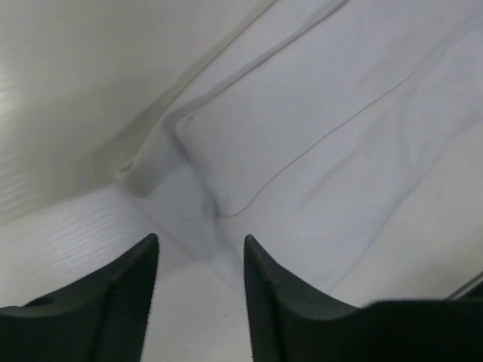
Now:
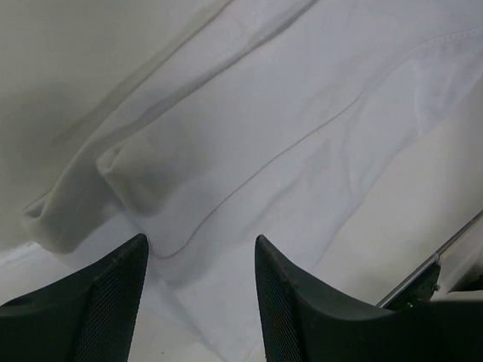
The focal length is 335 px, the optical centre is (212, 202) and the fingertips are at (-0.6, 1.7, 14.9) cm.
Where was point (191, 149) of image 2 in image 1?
[251, 120]
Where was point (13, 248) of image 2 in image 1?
[106, 186]
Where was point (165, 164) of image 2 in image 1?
[229, 133]
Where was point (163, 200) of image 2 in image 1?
[227, 165]
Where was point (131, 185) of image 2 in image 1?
[201, 149]
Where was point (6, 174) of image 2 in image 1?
[105, 135]
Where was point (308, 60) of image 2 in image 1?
[358, 39]
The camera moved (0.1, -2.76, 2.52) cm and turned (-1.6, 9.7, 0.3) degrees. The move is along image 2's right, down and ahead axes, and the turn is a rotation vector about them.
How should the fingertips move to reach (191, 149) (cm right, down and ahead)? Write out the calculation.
Same point in image 1: (251, 120)
Lens distortion: small
With the camera's turn undone = (251, 120) rotated by (1.6, -9.7, -0.3) degrees = (194, 110)
Shift in y = 110 - 149 = -39 px
Pixels from centre = 110 - 202 = -92 px
Depth = (focal length * move down - pixels from centre * move ahead) / shift = (335 * (-2.76) - (-92) * 2.52) / (-39) = (-924.6 - (-231.84)) / (-39) = -692.76 / (-39) = 17.8 cm
Right of the camera = (x - centre x) * depth / focal length = (191 - 212) * 17.8 / 335 = -1.1 cm
Down from the camera = (y - centre y) * depth / focal length = (149 - 202) * 17.8 / 335 = -2.8 cm
Offset = (right, down, depth) - fingertips = (-1.1, -2.8, 17.8) - (-0.6, 1.7, 14.9) = (-0.5, -4.5, 2.9) cm
If I closed now, would that point be between the fingertips? no
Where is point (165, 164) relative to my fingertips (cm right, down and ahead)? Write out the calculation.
Same point in image 1: (229, 133)
Lens distortion: small
With the camera's turn undone = (229, 133) rotated by (1.6, -9.7, -0.3) degrees = (172, 123)
Shift in y = 123 - 164 = -41 px
Pixels from centre = 123 - 202 = -79 px
Depth = (focal length * move down - pixels from centre * move ahead) / shift = (335 * (-2.76) - (-79) * 2.52) / (-41) = (-924.6 - (-199.08)) / (-41) = -725.52 / (-41) = 17.7 cm
Right of the camera = (x - centre x) * depth / focal length = (165 - 212) * 17.7 / 335 = -2.5 cm
Down from the camera = (y - centre y) * depth / focal length = (164 - 202) * 17.7 / 335 = -2.0 cm
Offset = (right, down, depth) - fingertips = (-2.5, -2.0, 17.7) - (-0.6, 1.7, 14.9) = (-1.9, -3.7, 2.8) cm
If I closed now, would that point be between the fingertips? no
